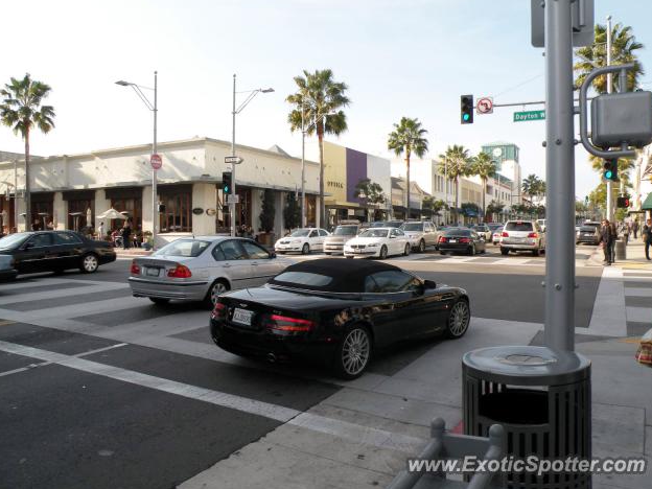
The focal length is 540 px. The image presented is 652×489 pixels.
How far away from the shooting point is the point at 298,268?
7204 mm

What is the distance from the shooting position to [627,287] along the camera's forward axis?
14.3 metres

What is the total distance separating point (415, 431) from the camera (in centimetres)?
468

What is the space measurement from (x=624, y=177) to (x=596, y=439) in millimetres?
67121

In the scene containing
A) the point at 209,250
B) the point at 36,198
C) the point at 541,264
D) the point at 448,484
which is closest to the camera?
the point at 448,484

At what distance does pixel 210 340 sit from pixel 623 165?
1981 inches

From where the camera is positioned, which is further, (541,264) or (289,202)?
(289,202)

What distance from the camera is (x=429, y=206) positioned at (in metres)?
71.4

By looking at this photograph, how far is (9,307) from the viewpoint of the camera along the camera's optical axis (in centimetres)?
1089

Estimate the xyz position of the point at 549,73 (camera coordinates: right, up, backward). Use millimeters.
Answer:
(1585, 1214, -3809)

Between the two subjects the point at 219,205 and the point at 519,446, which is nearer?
the point at 519,446

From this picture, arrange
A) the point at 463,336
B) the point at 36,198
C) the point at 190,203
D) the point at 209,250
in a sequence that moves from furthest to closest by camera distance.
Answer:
the point at 36,198 → the point at 190,203 → the point at 209,250 → the point at 463,336

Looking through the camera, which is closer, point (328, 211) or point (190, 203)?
point (190, 203)

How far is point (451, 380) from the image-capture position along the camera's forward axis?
6.07 m

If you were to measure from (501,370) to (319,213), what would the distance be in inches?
1679

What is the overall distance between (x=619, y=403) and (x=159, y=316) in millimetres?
7547

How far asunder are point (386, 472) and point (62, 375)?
166 inches

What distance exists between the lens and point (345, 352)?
19.8ft

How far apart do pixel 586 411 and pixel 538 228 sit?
1093 inches

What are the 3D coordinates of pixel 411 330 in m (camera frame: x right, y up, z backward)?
(1.12, -1.14, -7.08)

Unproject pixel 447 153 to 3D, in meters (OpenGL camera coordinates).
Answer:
(16.81, 12.63, -74.05)

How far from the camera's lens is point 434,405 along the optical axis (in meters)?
5.29

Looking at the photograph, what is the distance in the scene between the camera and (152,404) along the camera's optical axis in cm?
524
